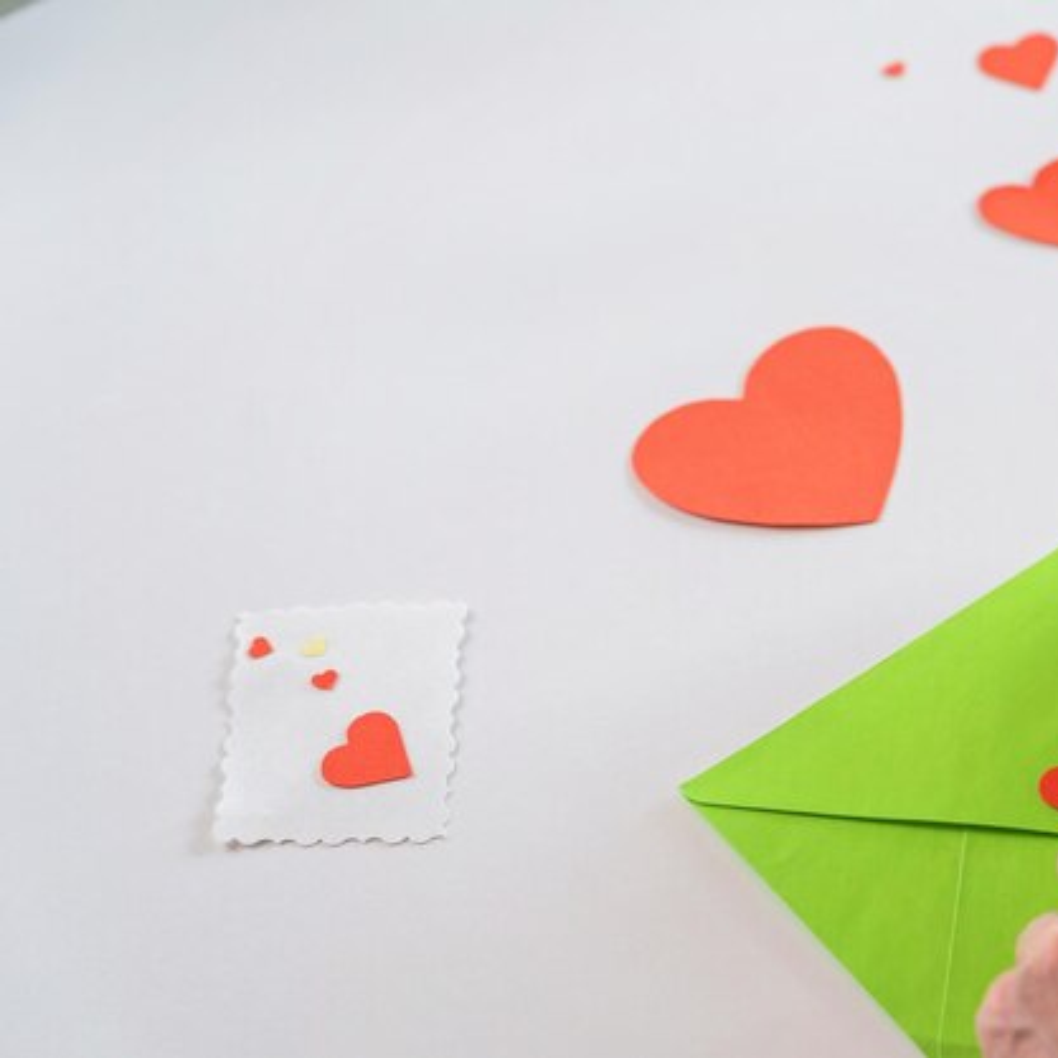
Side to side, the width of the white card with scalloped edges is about 6.9 cm.
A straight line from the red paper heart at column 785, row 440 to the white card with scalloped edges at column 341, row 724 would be 14.3 cm long.
